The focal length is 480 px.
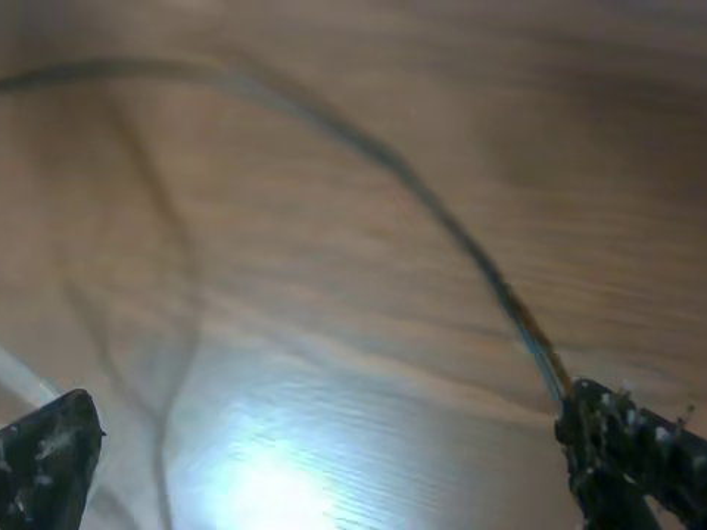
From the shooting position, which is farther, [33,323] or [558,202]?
[33,323]

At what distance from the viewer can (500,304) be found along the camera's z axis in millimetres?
278

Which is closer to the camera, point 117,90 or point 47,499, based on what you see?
point 47,499

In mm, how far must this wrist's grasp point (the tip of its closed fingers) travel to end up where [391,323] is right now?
196

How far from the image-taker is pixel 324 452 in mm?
293

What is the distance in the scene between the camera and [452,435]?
280mm

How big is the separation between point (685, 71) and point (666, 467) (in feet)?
0.888

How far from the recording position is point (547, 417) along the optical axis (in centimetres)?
27.3

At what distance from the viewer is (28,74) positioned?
1.108 ft

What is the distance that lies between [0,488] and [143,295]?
0.268m

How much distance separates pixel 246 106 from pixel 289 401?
0.191 metres

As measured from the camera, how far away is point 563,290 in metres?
0.273

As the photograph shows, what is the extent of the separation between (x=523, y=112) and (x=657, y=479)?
0.244 meters

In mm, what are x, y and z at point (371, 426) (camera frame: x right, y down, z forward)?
(11, 97, 288)

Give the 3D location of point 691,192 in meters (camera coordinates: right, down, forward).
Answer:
(0.178, -0.039, 0.264)

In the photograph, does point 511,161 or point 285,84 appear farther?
point 285,84

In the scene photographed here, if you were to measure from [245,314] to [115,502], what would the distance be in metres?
0.162

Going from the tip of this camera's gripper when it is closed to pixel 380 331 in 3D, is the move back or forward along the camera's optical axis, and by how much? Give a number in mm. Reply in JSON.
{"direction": "forward", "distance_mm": 194}

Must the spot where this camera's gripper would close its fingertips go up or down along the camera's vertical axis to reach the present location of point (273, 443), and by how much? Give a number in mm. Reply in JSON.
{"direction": "down", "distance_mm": 78}

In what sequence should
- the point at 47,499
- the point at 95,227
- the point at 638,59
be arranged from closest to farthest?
the point at 47,499, the point at 638,59, the point at 95,227

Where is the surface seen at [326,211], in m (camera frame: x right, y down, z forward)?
(-0.017, -0.033, 0.297)

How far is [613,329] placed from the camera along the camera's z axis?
0.881ft

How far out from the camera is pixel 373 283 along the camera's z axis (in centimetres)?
29.1

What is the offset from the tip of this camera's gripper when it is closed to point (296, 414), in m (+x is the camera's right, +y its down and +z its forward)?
(-0.028, 0.059, 0.202)

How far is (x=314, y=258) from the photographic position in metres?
0.297

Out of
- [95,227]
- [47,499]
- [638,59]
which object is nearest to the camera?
[47,499]

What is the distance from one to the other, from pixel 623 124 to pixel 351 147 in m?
0.151
